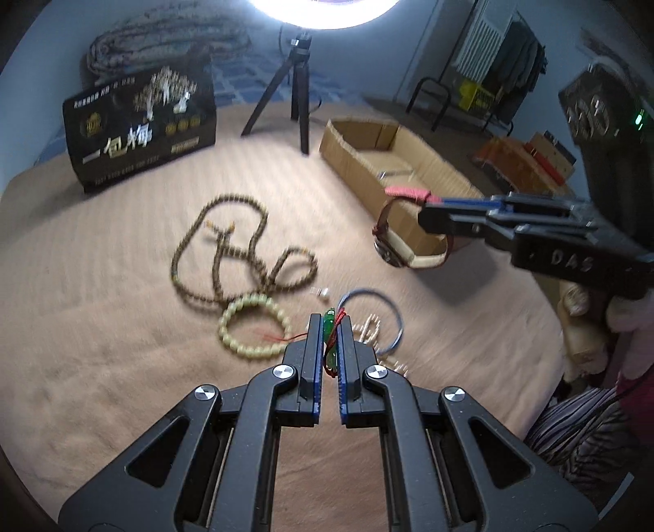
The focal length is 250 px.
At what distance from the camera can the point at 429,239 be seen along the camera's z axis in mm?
253

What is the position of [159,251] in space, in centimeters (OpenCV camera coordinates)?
(-18.0, -0.7, 22.7)

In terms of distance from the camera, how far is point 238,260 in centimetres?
24.7

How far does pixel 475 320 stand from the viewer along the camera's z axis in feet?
0.910

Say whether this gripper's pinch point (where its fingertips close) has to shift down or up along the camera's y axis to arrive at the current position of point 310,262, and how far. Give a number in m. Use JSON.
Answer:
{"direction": "up", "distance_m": 0.031}

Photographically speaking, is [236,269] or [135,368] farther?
[236,269]

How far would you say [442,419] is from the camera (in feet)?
0.200

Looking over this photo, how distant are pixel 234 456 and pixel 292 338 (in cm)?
17.3

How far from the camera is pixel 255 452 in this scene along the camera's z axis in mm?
45

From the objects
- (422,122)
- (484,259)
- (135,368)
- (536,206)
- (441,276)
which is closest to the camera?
(536,206)

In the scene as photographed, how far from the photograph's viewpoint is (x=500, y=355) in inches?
10.04

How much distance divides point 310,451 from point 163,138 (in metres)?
0.412

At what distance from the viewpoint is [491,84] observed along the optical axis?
5.137ft

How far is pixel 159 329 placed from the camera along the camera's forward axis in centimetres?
18.4

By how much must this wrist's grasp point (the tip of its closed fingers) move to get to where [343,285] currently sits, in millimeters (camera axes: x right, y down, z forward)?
(17, -7, 130)

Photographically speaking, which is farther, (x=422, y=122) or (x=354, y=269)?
(x=422, y=122)

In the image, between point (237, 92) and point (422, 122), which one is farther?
point (422, 122)

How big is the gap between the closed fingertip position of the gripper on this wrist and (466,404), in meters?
0.084

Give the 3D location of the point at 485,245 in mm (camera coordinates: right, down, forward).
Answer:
(276, -22, 377)

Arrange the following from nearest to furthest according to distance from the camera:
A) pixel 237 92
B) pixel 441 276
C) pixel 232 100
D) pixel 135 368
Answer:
pixel 135 368, pixel 441 276, pixel 232 100, pixel 237 92

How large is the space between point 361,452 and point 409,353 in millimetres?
109

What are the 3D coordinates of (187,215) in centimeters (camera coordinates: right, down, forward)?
(-16.5, -5.1, 26.3)

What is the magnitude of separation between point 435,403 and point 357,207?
0.969 ft

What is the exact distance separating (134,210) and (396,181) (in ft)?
1.298

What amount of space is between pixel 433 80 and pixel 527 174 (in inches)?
38.52

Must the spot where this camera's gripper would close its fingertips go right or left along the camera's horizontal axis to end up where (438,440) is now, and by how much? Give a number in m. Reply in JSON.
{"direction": "right", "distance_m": 0.036}

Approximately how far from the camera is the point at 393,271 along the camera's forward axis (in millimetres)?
288
